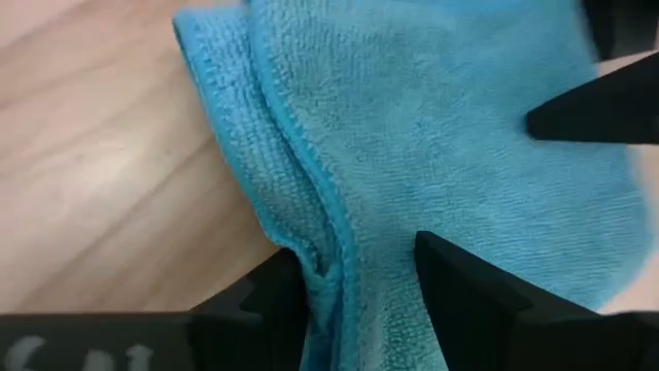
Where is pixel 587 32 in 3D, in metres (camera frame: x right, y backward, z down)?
(0.112, -0.145, -0.069)

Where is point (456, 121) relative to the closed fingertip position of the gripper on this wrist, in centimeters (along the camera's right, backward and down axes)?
(3.4, -0.9, -4.3)

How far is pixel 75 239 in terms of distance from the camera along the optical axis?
8.9cm

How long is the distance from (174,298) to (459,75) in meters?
0.120

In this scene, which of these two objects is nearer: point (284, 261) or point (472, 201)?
point (284, 261)

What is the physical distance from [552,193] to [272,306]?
0.120 meters

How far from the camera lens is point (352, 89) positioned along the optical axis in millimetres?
104

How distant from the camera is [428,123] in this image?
0.376ft

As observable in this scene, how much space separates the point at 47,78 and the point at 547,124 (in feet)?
0.530

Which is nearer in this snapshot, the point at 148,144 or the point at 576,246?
the point at 148,144

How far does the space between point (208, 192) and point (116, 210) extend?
0.025m

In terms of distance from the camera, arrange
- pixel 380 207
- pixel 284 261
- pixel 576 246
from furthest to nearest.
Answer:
pixel 576 246
pixel 380 207
pixel 284 261

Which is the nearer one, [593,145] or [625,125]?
[625,125]

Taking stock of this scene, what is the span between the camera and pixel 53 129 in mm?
90

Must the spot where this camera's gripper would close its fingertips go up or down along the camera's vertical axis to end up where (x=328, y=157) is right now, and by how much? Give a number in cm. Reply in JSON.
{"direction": "up", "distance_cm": 2.8}

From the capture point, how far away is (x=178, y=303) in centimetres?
9.5

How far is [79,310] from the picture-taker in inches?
3.41

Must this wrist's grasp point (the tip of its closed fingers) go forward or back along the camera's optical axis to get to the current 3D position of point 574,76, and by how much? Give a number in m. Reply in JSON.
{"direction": "forward", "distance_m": 0.028}

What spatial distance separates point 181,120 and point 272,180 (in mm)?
37

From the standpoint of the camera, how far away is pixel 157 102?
0.329 ft

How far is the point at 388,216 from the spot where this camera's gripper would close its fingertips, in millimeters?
14

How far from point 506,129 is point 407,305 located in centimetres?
7.6

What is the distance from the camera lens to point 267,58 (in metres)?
0.092

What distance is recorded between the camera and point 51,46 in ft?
0.304

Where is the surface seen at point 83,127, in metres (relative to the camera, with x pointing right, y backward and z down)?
(-0.070, -0.093, -0.017)

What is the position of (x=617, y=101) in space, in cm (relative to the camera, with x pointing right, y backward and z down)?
(9.5, -10.9, -2.9)

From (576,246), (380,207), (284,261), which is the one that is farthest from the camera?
(576,246)
